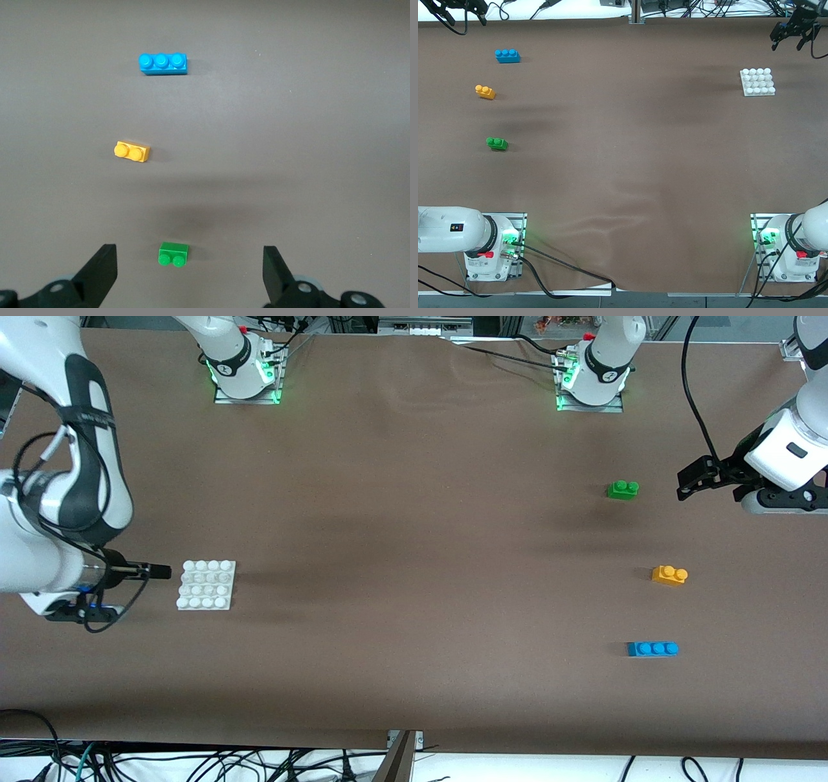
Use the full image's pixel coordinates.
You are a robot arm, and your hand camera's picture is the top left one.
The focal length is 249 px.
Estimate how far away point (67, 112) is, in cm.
55.1
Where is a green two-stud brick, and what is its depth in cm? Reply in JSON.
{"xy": [173, 254], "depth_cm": 54.7}
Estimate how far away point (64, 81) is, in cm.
54.3
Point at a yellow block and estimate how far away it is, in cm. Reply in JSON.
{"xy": [131, 151], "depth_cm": 51.4}
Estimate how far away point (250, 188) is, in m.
0.570
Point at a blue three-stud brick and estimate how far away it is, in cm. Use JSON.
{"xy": [163, 63], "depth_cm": 49.0}
